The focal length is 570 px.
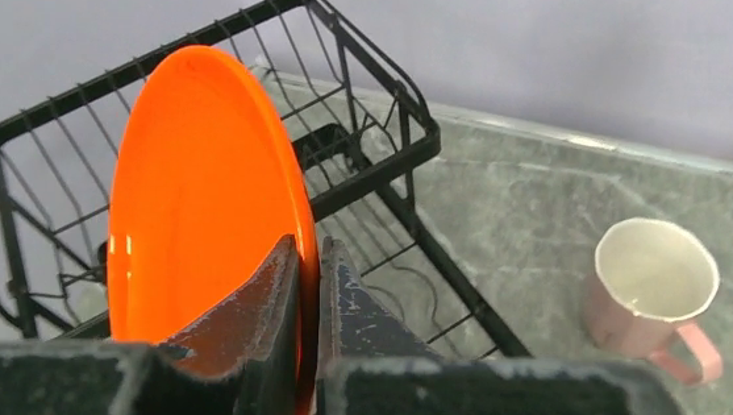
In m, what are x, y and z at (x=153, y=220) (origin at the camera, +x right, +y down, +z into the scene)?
(-0.086, 0.005, 0.225)

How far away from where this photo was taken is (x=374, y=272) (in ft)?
1.813

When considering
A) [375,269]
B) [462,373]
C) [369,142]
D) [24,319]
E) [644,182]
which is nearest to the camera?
[462,373]

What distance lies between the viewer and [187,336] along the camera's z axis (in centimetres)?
8.2

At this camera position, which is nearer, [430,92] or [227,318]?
[227,318]

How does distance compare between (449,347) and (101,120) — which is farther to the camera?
(101,120)

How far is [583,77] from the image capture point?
0.626 m

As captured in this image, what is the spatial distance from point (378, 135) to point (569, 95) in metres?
0.223

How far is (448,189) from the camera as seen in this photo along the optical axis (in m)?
0.624

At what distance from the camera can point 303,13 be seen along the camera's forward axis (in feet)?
2.326

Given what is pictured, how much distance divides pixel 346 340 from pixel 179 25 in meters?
0.643

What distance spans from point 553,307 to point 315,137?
289 millimetres

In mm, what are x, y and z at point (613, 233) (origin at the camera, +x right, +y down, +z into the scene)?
(190, 20, 446)

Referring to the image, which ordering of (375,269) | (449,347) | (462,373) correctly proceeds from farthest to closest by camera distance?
(375,269) > (449,347) > (462,373)

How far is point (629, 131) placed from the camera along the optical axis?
66.2 centimetres

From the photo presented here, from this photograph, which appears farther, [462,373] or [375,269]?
[375,269]

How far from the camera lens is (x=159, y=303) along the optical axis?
0.224 metres

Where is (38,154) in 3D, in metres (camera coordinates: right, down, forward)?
(-0.311, -0.050, 0.519)

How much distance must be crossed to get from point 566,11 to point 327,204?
1.254 feet

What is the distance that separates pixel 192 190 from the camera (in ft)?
0.673

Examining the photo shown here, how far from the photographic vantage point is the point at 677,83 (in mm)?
590

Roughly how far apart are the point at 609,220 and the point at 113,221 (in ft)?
1.606

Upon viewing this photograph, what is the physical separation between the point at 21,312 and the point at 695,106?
0.635 m
